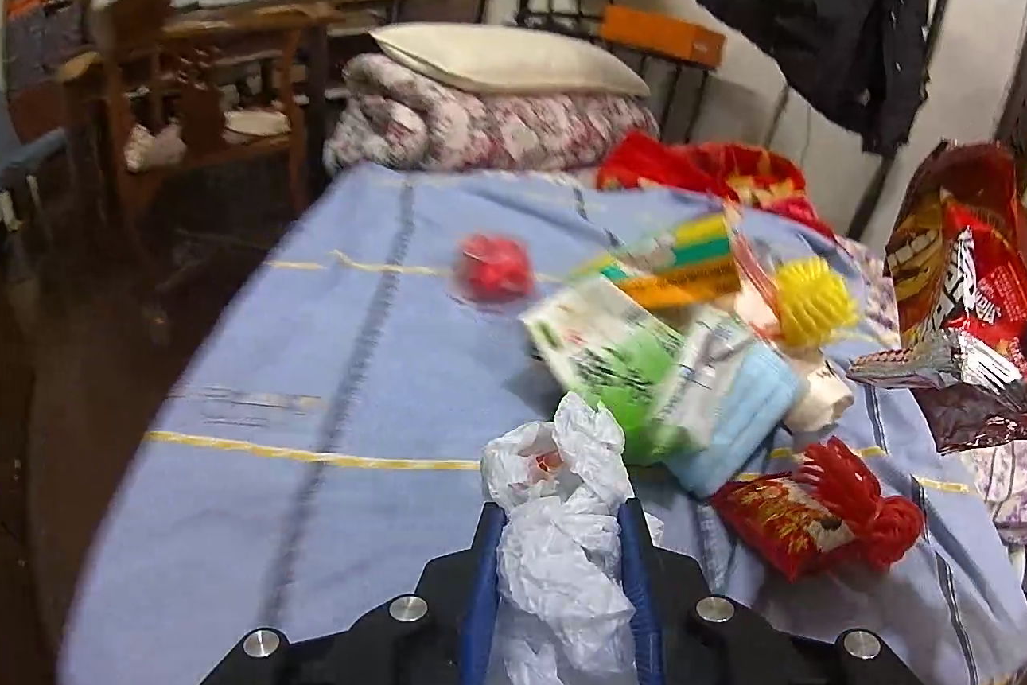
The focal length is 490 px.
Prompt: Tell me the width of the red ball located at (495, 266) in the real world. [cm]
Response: Just about 4.7 centimeters.

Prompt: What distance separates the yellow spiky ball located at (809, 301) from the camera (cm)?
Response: I'd say 22.6 centimeters.

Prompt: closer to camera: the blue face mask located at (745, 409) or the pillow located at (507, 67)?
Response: The blue face mask is closer.

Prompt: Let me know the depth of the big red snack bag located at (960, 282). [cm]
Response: About 10.2 centimeters.

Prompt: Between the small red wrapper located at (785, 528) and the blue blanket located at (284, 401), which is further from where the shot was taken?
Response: The blue blanket, by depth.

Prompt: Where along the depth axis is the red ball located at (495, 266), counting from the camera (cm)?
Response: Its depth is about 28.0 centimeters.

